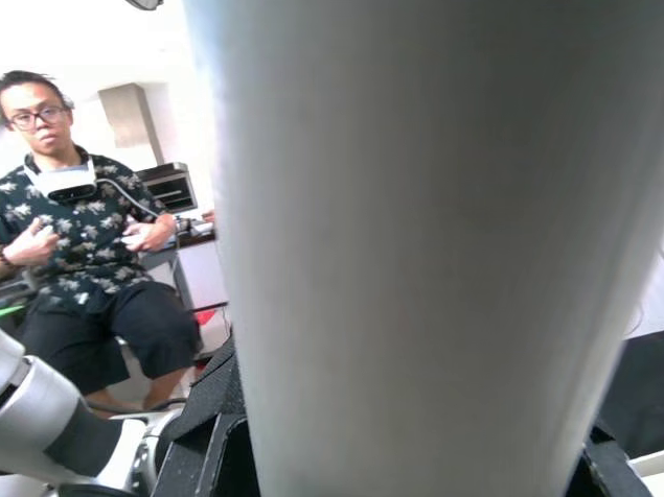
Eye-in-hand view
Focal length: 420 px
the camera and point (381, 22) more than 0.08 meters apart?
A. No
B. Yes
A. No
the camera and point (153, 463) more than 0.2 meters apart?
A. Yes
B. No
A. Yes
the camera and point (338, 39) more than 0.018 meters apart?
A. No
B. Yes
B. Yes
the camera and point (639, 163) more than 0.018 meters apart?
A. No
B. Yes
B. Yes
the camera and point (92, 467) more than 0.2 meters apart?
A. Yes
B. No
A. Yes
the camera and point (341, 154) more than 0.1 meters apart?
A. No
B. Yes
A. No
